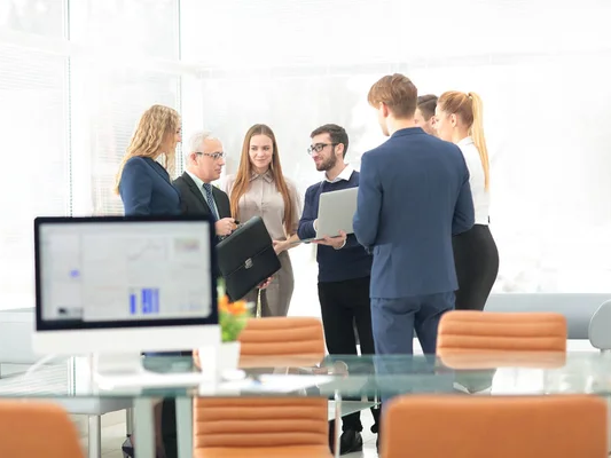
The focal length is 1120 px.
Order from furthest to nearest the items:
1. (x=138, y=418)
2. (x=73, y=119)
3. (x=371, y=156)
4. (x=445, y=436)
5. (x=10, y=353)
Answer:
(x=73, y=119), (x=10, y=353), (x=371, y=156), (x=138, y=418), (x=445, y=436)

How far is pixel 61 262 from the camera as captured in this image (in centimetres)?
322

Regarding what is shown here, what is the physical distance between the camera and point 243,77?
810cm

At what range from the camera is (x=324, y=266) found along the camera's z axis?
226 inches

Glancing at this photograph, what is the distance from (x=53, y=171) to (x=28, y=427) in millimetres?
4558

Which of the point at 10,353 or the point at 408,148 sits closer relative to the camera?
the point at 408,148

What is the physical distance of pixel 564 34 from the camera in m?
7.31

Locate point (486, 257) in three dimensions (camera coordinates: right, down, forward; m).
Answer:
(0.87, 0.14, 5.39)

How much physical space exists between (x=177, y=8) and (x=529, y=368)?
5.29 metres

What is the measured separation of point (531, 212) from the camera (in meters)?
7.48

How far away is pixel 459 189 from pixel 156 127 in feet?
4.75

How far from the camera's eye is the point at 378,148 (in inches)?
180

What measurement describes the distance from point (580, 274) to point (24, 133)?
12.0ft

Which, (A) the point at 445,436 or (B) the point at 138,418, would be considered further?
(B) the point at 138,418

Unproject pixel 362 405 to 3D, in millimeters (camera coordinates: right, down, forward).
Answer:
(307, 950, 6005)

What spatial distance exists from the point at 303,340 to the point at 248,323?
21 cm

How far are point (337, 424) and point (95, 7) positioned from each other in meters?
4.24

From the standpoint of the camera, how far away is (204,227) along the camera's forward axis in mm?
3290

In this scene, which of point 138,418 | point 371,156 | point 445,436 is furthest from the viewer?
point 371,156

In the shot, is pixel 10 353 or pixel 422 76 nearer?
pixel 10 353

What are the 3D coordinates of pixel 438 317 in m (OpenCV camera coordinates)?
(0.56, 0.38, 4.74)

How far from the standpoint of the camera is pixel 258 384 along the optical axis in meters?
3.06

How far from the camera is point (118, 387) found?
303 centimetres
